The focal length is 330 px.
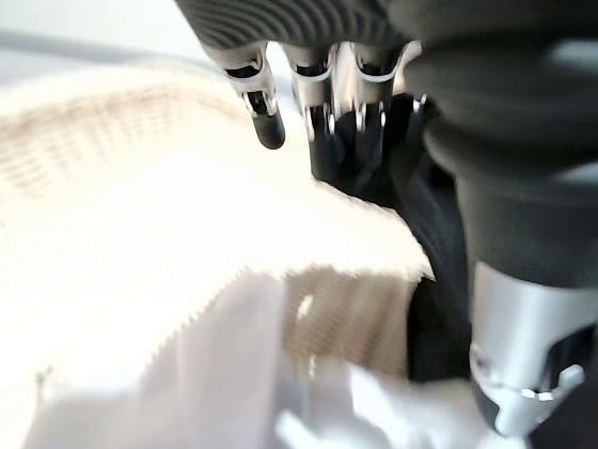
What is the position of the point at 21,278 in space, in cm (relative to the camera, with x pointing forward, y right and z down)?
(18.9, -14.8, 2.9)

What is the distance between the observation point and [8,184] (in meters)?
0.20

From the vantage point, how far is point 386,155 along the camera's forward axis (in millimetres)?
161

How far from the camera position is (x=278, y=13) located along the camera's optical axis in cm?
7.8

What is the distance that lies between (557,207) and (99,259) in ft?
0.75

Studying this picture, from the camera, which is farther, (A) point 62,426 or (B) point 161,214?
(B) point 161,214

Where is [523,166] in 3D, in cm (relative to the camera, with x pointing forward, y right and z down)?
(5.4, 3.8, -1.0)

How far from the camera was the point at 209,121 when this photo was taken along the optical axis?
0.968ft

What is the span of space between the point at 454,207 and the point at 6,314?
0.22m

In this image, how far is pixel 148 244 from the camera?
0.23 m

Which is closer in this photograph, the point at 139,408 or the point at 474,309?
the point at 474,309

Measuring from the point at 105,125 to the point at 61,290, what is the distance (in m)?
0.12

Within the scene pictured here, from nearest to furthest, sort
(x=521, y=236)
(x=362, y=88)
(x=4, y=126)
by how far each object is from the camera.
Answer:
(x=521, y=236) < (x=362, y=88) < (x=4, y=126)

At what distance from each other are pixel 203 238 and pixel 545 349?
0.21 metres

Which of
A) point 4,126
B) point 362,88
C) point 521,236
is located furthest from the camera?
point 4,126

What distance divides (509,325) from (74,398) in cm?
18.7

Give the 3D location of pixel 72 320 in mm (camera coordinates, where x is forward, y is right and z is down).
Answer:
(183, -119, 51)

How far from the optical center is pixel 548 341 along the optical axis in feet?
0.23

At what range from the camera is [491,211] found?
2.49 inches

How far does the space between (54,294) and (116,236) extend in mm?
49

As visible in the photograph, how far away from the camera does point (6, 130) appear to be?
199 mm

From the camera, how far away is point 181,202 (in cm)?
25.9

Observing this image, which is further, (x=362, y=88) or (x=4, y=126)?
(x=4, y=126)
